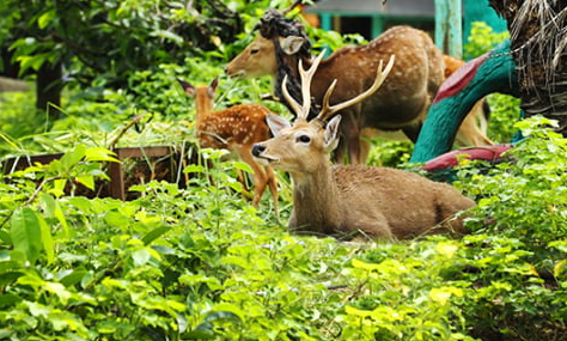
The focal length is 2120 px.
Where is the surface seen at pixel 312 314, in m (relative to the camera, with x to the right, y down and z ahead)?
(0.11, 0.52, 7.76)

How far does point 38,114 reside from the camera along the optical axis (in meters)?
25.4

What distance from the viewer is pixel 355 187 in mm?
12460

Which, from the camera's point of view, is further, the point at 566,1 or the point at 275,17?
the point at 275,17

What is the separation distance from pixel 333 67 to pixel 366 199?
9.73ft

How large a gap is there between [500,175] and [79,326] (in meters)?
4.18

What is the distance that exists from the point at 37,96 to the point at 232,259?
787 inches

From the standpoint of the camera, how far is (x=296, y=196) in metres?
11.9

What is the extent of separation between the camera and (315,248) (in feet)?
29.4

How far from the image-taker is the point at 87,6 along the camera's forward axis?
2196 cm

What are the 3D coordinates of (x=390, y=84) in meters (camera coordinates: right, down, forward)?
(0.76, -0.61, 15.02)

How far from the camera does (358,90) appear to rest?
14.9 m

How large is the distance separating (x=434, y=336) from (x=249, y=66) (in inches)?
306

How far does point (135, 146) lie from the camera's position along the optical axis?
13.8m

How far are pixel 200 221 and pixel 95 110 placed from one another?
1112 centimetres

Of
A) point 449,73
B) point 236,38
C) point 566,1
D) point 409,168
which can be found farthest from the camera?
point 236,38

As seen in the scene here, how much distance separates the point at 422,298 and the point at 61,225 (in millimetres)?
1279

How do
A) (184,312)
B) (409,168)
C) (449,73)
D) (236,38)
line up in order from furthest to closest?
(236,38) > (449,73) > (409,168) > (184,312)

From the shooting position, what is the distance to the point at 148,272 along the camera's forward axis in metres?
6.80

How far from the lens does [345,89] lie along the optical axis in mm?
14867

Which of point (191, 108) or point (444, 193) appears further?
point (191, 108)

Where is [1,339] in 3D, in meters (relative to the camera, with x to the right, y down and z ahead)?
(-0.84, 0.50, 6.31)
